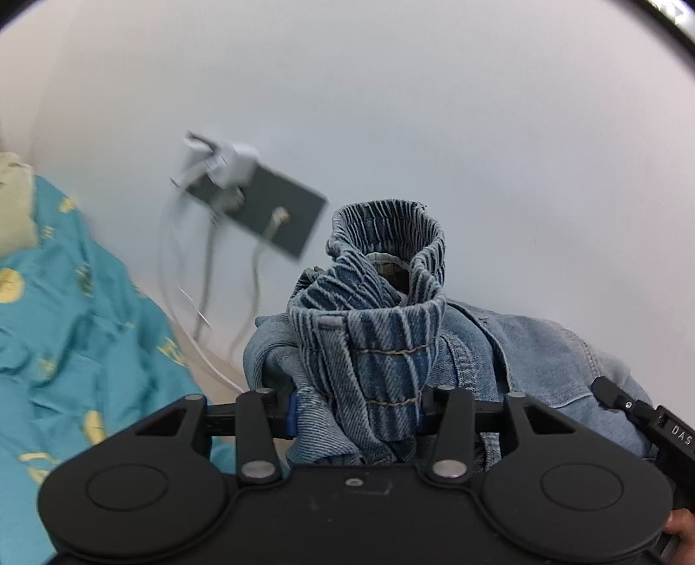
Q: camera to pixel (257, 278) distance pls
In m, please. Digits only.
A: 0.377
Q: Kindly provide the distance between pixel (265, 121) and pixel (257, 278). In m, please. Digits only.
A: 0.188
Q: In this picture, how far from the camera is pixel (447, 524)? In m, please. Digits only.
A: 0.044
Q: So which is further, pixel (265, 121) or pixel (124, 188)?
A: pixel (124, 188)
